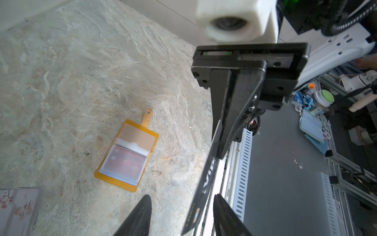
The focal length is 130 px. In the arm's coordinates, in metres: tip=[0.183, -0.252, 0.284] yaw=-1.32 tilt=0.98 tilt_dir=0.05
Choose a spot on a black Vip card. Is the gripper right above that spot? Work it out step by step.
Black Vip card: pixel (206, 180)
Spot straight below the gripper: (148, 201)
Offset right in the picture ~ 0.029 m
Offset up in the picture ~ 0.016 m
Picture right, in the arm's axes = (cos(yaw), sin(yaw)) = (cos(-1.32), sin(-1.32)) = (0.248, -0.969)
Picture up, in the arm's axes = (-sin(yaw), cos(yaw)) = (0.969, 0.248)
Move = offset right * picture right + offset up * picture up = 0.029 * (0.248, -0.969) + 0.016 * (0.969, 0.248) = (0.023, -0.024) m
Goal = tip + move = (0.183, -0.252) + (0.023, -0.024) = (0.206, -0.276) m
Distance to move = sqrt(0.023**2 + (-0.024)**2) = 0.033 m
Lined up (within 0.02 m)? 0.033 >= 0.02, so no
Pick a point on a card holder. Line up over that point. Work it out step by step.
Card holder: pixel (106, 176)
Spot straight below the gripper: (148, 201)
Offset right in the picture ~ -0.107 m
Offset up in the picture ~ 0.052 m
Picture right, in the arm's axes = (cos(yaw), sin(yaw)) = (cos(-1.32), sin(-1.32)) = (0.248, -0.969)
Picture up, in the arm's axes = (-sin(yaw), cos(yaw)) = (0.969, 0.248)
Move = offset right * picture right + offset up * picture up = -0.107 * (0.248, -0.969) + 0.052 * (0.969, 0.248) = (0.024, 0.117) m
Goal = tip + move = (0.183, -0.252) + (0.024, 0.117) = (0.207, -0.135) m
Distance to move = sqrt(0.024**2 + 0.117**2) = 0.119 m
Already lined up (within 0.02 m)? 0.119 >= 0.02, so no
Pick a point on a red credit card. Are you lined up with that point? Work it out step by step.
Red credit card: pixel (126, 163)
Spot straight below the gripper: (148, 201)
Offset right in the picture ~ -0.066 m
Offset up in the picture ~ 0.080 m
Picture right, in the arm's axes = (cos(yaw), sin(yaw)) = (cos(-1.32), sin(-1.32)) = (0.248, -0.969)
Picture up, in the arm's axes = (-sin(yaw), cos(yaw)) = (0.969, 0.248)
Move = offset right * picture right + offset up * picture up = -0.066 * (0.248, -0.969) + 0.080 * (0.969, 0.248) = (0.061, 0.084) m
Goal = tip + move = (0.183, -0.252) + (0.061, 0.084) = (0.244, -0.168) m
Distance to move = sqrt(0.061**2 + 0.084**2) = 0.104 m
Lined up (within 0.02 m)? 0.104 >= 0.02, so no
